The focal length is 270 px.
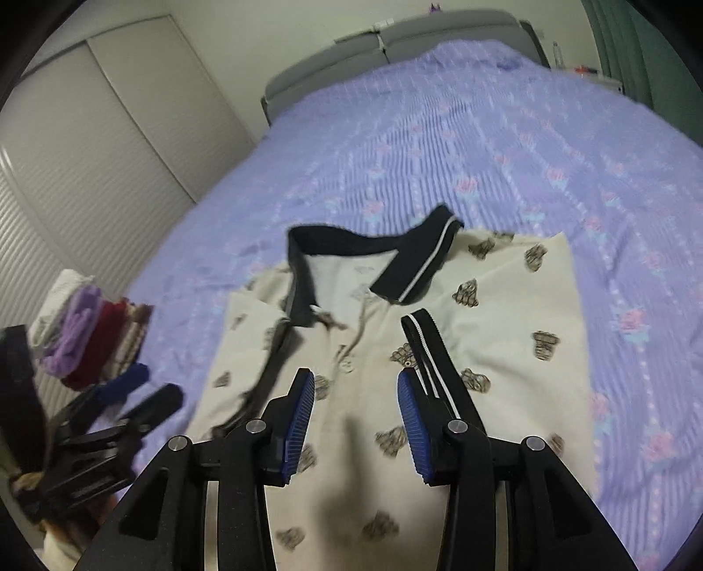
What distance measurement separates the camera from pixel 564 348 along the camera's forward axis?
0.125m

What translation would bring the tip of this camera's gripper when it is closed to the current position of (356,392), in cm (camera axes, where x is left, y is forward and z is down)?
(0.0, 4.3, 2.3)

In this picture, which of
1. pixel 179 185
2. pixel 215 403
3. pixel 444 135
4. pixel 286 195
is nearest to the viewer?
pixel 215 403

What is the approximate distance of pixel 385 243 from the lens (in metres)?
0.243

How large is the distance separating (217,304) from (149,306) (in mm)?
278

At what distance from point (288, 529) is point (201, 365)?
206mm

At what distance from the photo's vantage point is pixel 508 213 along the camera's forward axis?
20.3cm

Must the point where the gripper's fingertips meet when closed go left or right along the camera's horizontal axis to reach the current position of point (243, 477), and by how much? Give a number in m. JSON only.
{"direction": "left", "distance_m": 0.030}

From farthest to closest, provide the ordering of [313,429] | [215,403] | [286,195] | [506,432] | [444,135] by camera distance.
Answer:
[286,195] > [444,135] > [215,403] > [313,429] > [506,432]

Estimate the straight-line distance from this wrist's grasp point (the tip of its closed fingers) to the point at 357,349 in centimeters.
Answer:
6.3

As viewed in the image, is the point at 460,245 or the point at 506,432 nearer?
the point at 506,432

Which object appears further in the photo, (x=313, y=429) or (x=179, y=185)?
(x=179, y=185)

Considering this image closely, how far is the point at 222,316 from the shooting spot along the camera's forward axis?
0.972 feet

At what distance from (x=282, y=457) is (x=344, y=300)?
158 mm

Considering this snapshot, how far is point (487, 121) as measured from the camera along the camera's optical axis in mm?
316

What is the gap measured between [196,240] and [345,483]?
0.602 meters

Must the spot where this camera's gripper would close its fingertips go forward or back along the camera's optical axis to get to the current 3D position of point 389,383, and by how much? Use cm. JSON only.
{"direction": "forward", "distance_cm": 4.0}

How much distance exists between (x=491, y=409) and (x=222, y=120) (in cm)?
249.5

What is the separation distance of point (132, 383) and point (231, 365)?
10.3 centimetres

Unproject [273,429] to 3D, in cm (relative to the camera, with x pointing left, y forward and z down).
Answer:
(2.6, 7.8, 4.1)

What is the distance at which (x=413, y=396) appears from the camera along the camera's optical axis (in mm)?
96

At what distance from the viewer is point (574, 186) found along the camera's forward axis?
18.1 cm

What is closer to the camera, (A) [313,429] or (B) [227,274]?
(A) [313,429]

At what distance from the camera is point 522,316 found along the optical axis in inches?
5.92

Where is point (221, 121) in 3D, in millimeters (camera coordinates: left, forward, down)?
(1097, 1666, -1487)

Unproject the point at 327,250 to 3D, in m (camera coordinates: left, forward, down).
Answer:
(0.025, 0.250, -0.049)

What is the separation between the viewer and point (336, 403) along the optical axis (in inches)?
6.81
